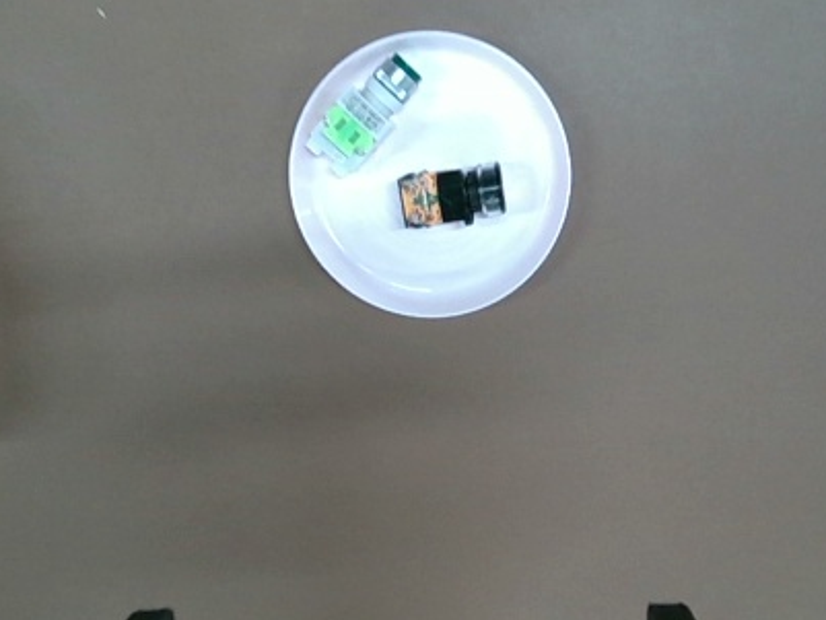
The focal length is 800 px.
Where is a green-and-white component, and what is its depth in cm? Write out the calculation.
Position in the image: (361, 120)
Opposite edges: (328, 157), (411, 66)
Span in the image = sqrt((411 - 328)^2 + (157 - 66)^2) = 123 px
True span: about 7.8 cm
Distance from the camera = focal length * true span / span in the image = 800 * 7.8 / 123 = 50.7 cm
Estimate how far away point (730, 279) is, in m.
0.547
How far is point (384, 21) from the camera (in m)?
0.513
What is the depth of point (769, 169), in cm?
52.8
